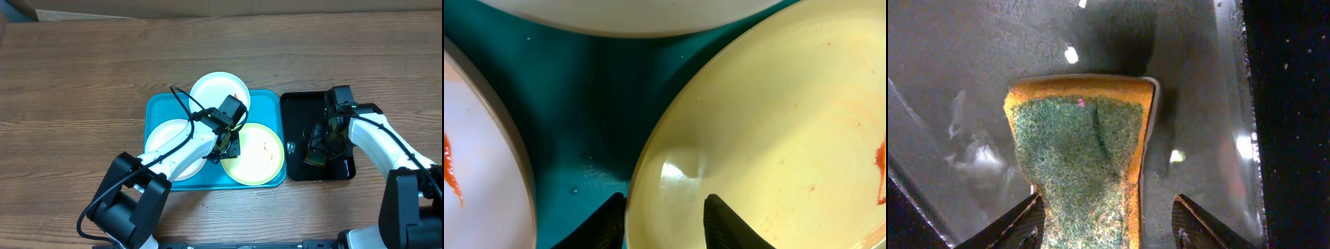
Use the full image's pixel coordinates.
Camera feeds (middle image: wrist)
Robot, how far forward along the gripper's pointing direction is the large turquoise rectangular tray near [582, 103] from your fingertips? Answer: 1.5 centimeters
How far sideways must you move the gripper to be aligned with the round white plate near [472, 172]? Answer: 8.0 centimeters to the left
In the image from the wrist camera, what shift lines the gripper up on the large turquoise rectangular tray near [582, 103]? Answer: 3.3 centimeters to the left, 4.0 centimeters up
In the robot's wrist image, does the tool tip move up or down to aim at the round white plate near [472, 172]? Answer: up
